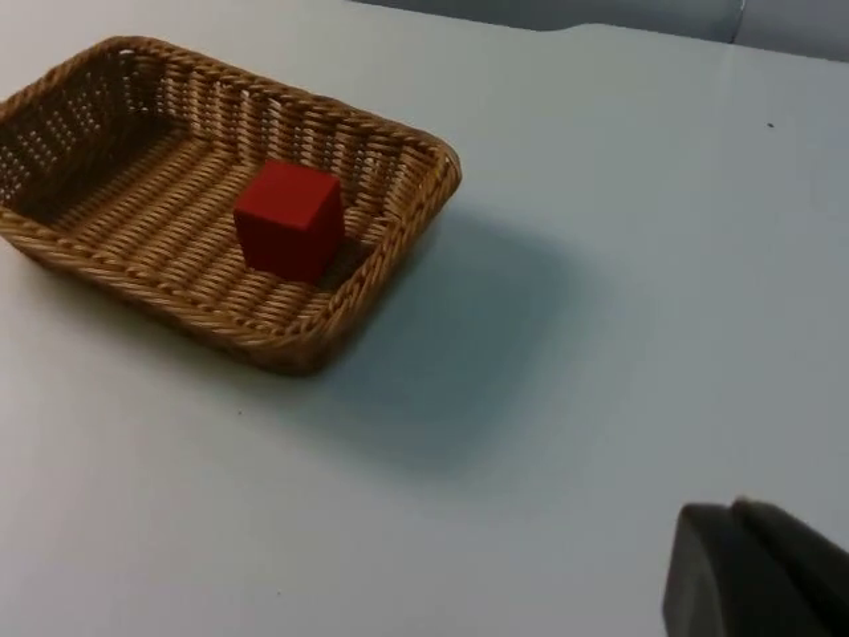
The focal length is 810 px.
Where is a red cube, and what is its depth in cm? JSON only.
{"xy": [289, 219], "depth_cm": 48.9}
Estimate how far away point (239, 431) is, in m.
0.456
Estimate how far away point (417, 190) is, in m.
0.540
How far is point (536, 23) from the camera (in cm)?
79.7
